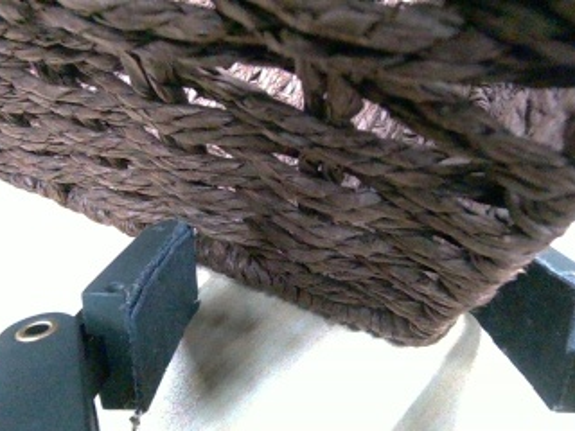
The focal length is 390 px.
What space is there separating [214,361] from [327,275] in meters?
0.042

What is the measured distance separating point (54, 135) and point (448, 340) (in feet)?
0.332

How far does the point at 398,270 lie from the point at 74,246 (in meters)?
0.091

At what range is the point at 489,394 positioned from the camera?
0.092 metres

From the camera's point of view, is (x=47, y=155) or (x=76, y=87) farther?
(x=47, y=155)

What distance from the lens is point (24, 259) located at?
0.108m

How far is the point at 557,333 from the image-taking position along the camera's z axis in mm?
63

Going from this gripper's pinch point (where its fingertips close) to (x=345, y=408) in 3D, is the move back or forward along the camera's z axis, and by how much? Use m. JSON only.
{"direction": "back", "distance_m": 0.022}

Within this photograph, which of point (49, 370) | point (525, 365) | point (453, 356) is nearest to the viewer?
point (49, 370)

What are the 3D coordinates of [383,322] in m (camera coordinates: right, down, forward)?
(0.020, 0.022, 0.079)

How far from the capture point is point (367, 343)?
3.85 inches

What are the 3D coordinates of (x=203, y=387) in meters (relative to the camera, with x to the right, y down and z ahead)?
(-0.020, 0.041, 0.093)

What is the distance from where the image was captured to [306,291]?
0.086 m

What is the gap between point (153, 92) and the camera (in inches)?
2.09

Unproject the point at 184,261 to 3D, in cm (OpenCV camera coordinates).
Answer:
(-2.1, 0.9, 8.0)

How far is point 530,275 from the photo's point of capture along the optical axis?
0.229 ft

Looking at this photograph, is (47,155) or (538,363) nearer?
(538,363)

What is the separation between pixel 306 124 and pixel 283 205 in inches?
0.80

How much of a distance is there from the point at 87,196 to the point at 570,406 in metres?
0.113

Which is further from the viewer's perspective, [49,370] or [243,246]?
[243,246]

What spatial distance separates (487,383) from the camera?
0.093 metres

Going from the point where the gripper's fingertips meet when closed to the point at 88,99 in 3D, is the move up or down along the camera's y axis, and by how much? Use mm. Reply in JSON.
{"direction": "up", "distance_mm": 26}

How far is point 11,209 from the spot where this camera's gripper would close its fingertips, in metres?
0.094

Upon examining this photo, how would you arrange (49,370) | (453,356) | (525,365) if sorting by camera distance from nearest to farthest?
(49,370)
(525,365)
(453,356)

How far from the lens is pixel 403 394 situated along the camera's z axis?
92 mm

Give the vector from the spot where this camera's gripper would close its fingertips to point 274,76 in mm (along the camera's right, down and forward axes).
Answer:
(-17, -57, 24)
